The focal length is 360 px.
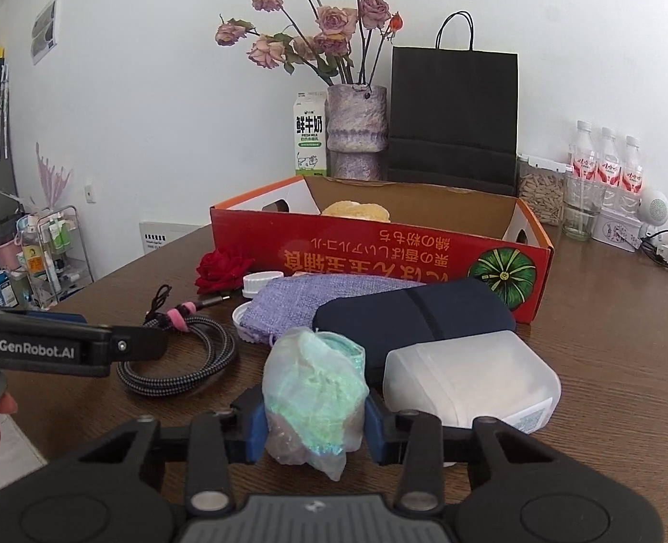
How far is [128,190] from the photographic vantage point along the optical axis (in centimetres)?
121.1

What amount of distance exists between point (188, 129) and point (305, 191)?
704 mm

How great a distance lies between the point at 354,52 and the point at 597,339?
2.310 feet

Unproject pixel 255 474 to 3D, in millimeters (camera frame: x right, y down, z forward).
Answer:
(-39, 101, 156)

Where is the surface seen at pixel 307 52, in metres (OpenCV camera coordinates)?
(-0.050, -0.471, 0.659)

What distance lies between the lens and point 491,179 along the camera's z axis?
0.62 m

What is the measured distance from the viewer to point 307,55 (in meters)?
0.66

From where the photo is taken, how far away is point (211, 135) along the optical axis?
0.98 meters

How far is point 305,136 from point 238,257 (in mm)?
521

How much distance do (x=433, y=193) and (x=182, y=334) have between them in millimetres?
375

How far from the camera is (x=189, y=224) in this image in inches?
44.93

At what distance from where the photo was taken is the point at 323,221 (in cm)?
31.0

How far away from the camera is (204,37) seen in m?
0.85

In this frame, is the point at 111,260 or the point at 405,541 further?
the point at 111,260

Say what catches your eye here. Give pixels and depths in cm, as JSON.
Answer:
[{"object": "white plastic container", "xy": [469, 383], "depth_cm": 15.7}, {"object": "red cardboard box", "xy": [378, 258], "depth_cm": 30.7}, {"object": "dark blue case", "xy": [416, 316], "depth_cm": 22.6}, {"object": "crumpled plastic bag", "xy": [316, 388], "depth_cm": 11.7}, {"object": "brown table", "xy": [603, 349], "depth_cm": 24.1}]

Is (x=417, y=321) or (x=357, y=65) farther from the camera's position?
(x=357, y=65)

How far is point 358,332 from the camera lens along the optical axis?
21.7 cm

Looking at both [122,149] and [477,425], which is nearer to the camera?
[477,425]
